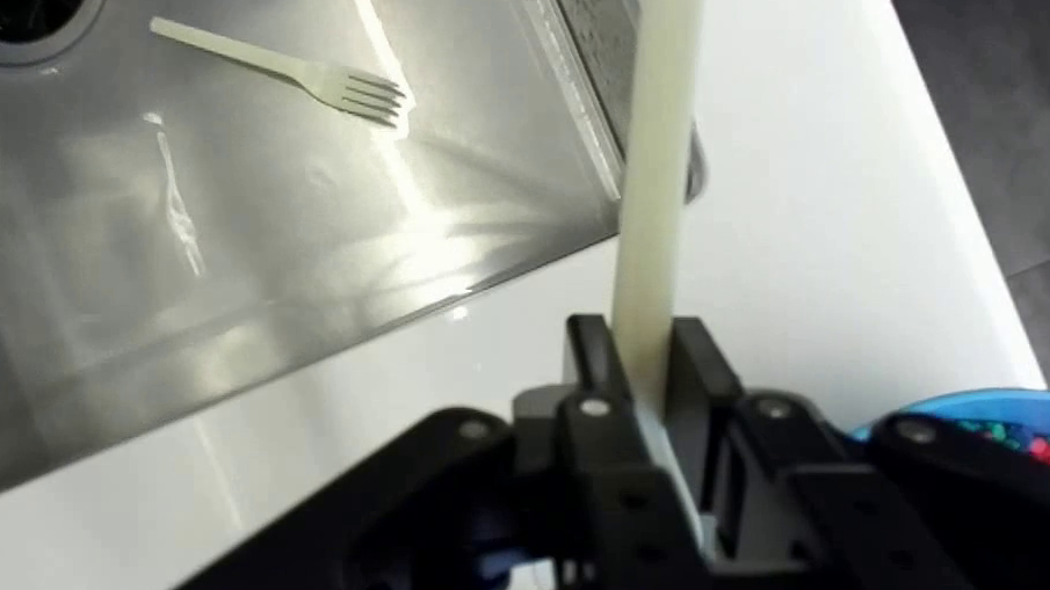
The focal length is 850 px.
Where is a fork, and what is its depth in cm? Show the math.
Position in the image: (361, 93)
Edges: (150, 23), (403, 107)
Span in the image = sqrt((403 - 150)**2 + (107 - 23)**2) = 267 px
Physical span ~ 15.3 cm
Depth = focal length * physical span / span in the image = 850 * 15.3 / 267 = 48.7 cm
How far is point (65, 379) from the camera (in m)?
0.497
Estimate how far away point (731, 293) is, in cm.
31.8
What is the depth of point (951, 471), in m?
0.112
